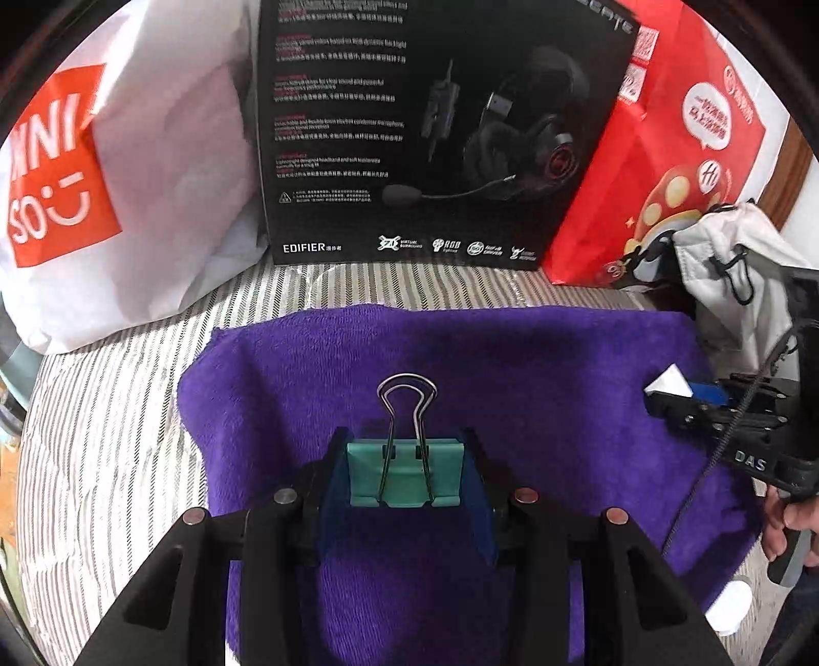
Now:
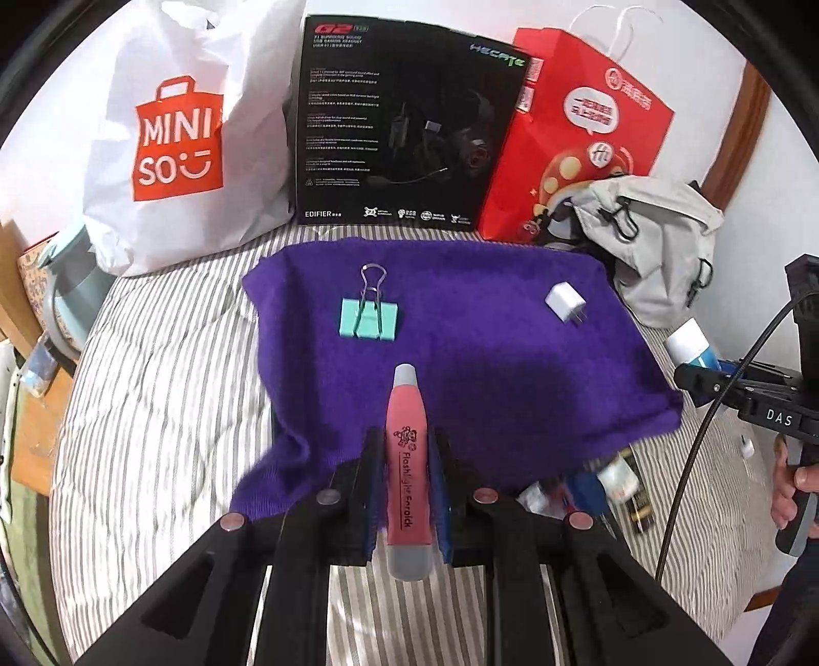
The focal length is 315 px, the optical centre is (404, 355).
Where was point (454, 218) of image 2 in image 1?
[515, 252]
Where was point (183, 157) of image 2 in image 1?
[47, 192]
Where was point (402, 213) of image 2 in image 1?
[439, 245]
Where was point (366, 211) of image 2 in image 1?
[382, 243]
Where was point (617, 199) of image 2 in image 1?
[734, 246]
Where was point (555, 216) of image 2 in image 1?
[647, 255]
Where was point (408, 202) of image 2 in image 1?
[450, 227]
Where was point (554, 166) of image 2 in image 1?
[660, 188]
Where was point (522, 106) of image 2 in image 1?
[628, 94]
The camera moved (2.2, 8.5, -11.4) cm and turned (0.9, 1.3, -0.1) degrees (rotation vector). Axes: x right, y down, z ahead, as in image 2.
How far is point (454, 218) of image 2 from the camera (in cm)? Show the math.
In image 1: (515, 252)
Lens distortion: too large to triangulate
Depth by eye ≈ 34.1 cm
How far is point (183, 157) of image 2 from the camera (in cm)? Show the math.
In image 1: (47, 192)
Lens distortion: too large to triangulate
Depth by eye ≈ 15.9 cm
